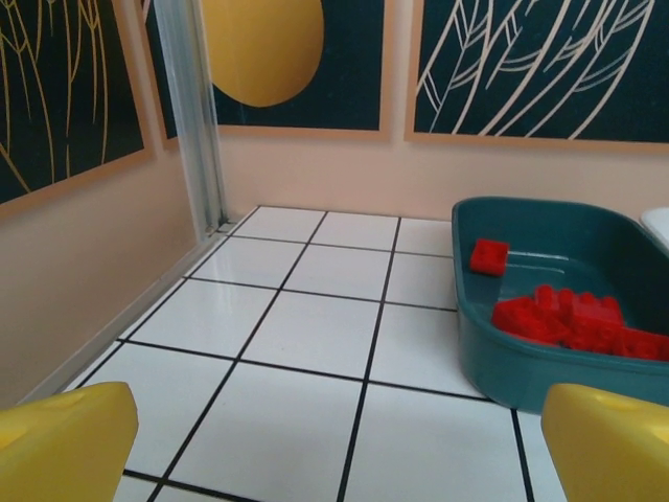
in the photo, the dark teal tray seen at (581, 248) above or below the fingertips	above
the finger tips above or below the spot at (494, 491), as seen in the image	above
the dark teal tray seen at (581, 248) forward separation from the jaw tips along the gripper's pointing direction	31.0 centimeters
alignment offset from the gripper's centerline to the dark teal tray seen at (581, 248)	right 25.1 centimeters, down 10.9 centimeters
